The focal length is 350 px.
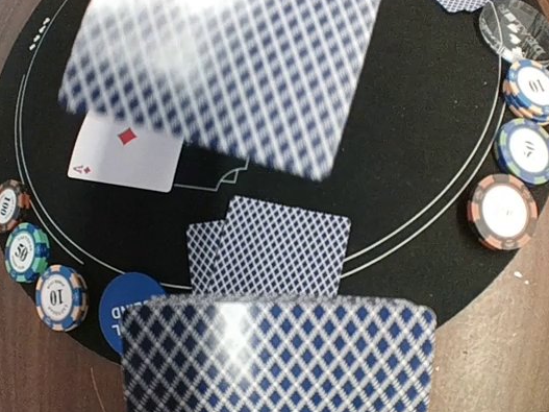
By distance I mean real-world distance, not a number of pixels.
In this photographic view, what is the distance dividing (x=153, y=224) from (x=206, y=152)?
5.1cm

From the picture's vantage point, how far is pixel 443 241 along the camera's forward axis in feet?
0.531

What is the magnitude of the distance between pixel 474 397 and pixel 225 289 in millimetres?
142

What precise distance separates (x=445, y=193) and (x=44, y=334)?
26.0cm

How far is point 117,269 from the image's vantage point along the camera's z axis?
0.187m

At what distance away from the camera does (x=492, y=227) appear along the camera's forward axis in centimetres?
14.9

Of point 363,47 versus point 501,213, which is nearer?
point 363,47

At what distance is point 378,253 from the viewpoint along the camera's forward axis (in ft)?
0.545

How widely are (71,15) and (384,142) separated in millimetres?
302

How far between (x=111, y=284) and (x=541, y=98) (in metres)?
0.274

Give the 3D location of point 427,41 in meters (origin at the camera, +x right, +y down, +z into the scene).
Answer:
(0.097, -0.105, 0.191)

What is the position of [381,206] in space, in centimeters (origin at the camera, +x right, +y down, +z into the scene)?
(5.4, 0.0, 17.2)

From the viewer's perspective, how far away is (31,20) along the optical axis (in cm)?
27.7

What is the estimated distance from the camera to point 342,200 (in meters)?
0.176

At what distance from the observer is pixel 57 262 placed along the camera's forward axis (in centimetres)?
19.5

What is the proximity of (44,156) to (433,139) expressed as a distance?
0.260 m

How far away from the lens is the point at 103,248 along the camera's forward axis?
192mm

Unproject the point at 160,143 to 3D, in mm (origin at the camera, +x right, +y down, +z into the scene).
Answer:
(-68, -38, 202)

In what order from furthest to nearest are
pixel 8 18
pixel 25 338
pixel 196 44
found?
pixel 8 18, pixel 25 338, pixel 196 44

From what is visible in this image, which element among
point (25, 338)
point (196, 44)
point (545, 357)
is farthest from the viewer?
point (25, 338)

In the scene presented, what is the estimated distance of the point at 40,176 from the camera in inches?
8.50

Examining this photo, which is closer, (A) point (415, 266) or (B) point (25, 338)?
(A) point (415, 266)

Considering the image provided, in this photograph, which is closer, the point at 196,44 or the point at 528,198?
the point at 196,44
